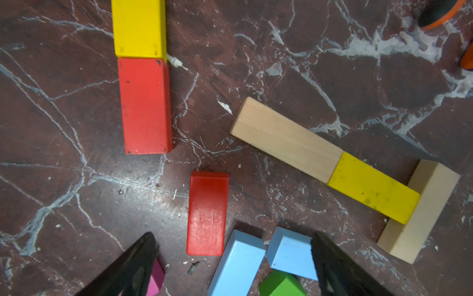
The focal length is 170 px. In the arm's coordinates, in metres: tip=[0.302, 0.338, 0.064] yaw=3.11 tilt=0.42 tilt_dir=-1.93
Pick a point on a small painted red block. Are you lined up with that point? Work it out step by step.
Small painted red block: pixel (209, 184)
Going straight down, the gripper lands at: (227, 210)
Error right in the image ≈ -0.014 m
Error up in the image ≈ 0.021 m
Image right, in the arm's axes = (cos(yaw), sin(yaw)) = (cos(3.11), sin(3.11)) = (-1.000, 0.032)
Image up, in the arm's axes = (-sin(yaw), cos(yaw)) = (-0.032, -1.000)
Move = error right × image right + error up × image up = -0.014 × (-1.000, 0.032) + 0.021 × (-0.032, -1.000) = (0.013, -0.021) m
New position = tip + move = (0.302, 0.338) + (0.013, -0.021) = (0.315, 0.317) m
Distance to move = √(0.013² + (-0.021)²) = 0.025 m
Lined up (within 0.02 m)? 0.025 ≥ 0.02, so no
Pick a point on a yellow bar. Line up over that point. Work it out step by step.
Yellow bar: pixel (355, 179)
Going straight down, the gripper lands at: (227, 210)
Error right in the image ≈ 0.109 m
Error up in the image ≈ 0.021 m
Image right, in the arm's axes = (cos(yaw), sin(yaw)) = (cos(3.11), sin(3.11)) = (-1.000, 0.032)
Image up, in the arm's axes = (-sin(yaw), cos(yaw)) = (-0.032, -1.000)
Move = error right × image right + error up × image up = 0.109 × (-1.000, 0.032) + 0.021 × (-0.032, -1.000) = (-0.110, -0.018) m
New position = tip + move = (0.302, 0.338) + (-0.110, -0.018) = (0.192, 0.320) m
Distance to move = √((-0.110)² + (-0.018)²) = 0.111 m
Lined up already (within 0.02 m)? 0.111 ≥ 0.02, so no
